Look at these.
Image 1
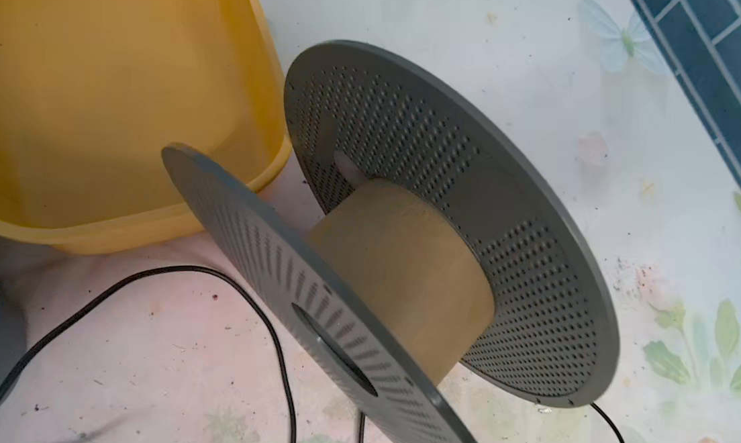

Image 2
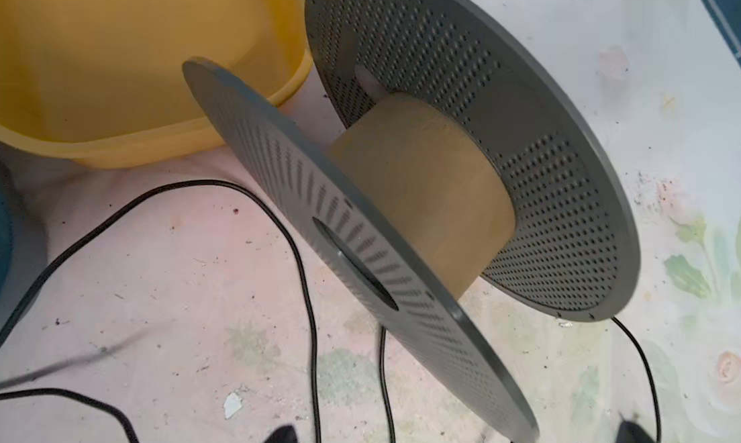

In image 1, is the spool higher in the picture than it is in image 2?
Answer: no
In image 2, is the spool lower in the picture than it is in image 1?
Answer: no
